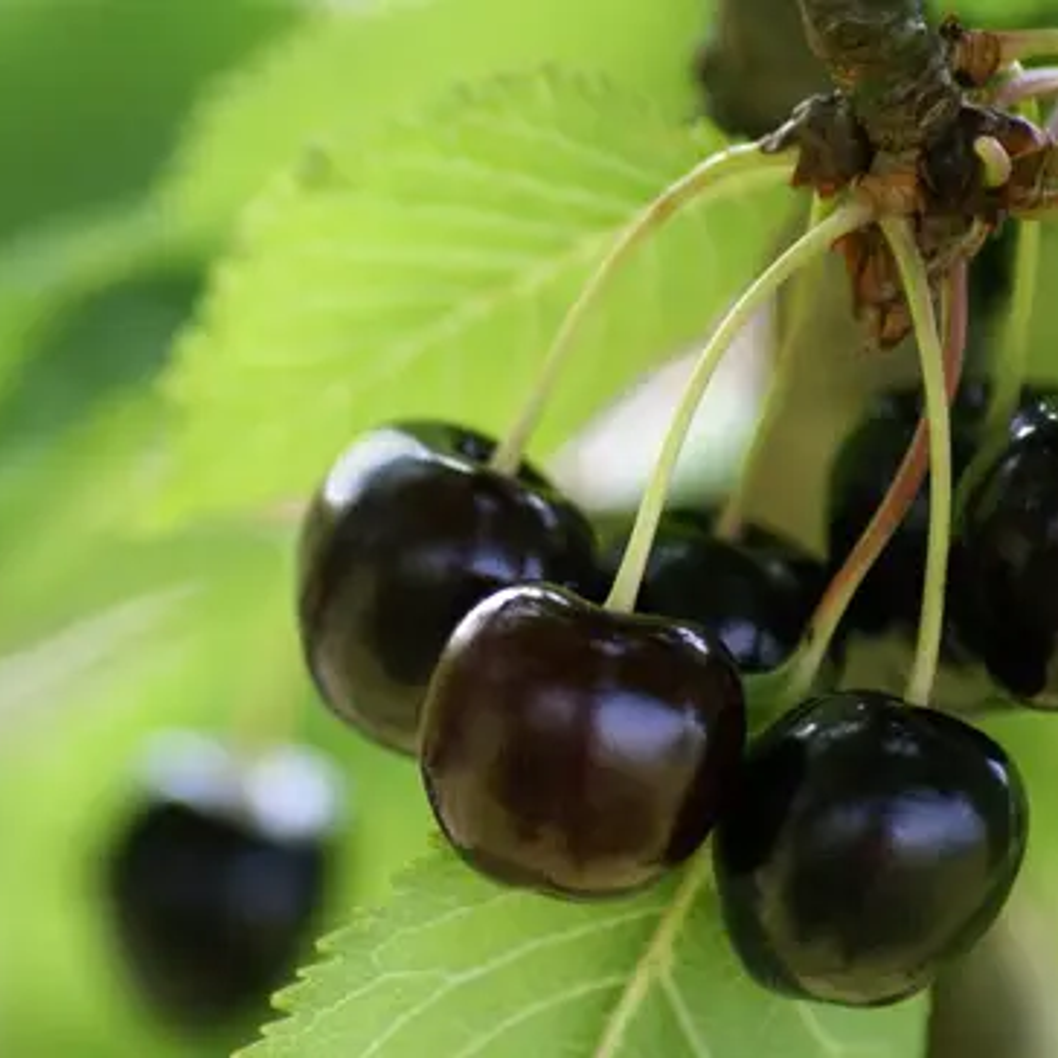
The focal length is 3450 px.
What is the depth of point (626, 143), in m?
0.317
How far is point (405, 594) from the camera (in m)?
0.278
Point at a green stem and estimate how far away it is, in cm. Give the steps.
Position in the image: (940, 451)
Edges: (905, 219), (928, 701)
Span in the image = sqrt((928 - 905)^2 + (701 - 219)^2) = 483 px
Real span: about 3.7 cm
Distance = focal length * real span / span in the image = 3450 * 3.7 / 483 = 26.4 cm
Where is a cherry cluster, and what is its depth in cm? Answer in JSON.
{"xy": [667, 675], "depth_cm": 25.4}
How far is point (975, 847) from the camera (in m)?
0.256
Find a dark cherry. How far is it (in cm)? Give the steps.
Position in the image: (579, 742)
Edges: (422, 733), (739, 748)
Span in the image = sqrt((739 - 422)^2 + (748 - 733)^2) = 317 px
Real span: about 2.4 cm
Distance = focal length * real span / span in the image = 3450 * 2.4 / 317 = 26.1 cm
